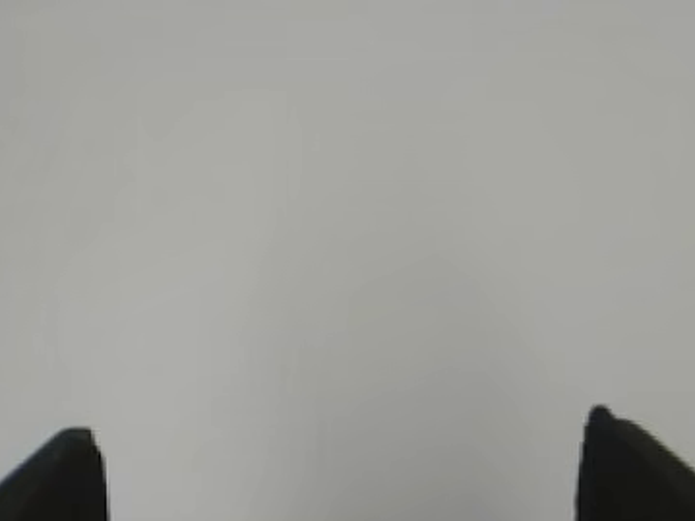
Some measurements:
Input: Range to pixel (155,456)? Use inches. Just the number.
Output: 13.0
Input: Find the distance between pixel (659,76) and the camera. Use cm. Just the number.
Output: 44.9
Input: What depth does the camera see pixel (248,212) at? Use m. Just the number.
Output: 0.394
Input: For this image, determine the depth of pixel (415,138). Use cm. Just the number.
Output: 42.1
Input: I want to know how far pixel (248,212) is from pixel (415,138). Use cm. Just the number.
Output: 8.3
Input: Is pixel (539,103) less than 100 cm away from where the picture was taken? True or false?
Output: true
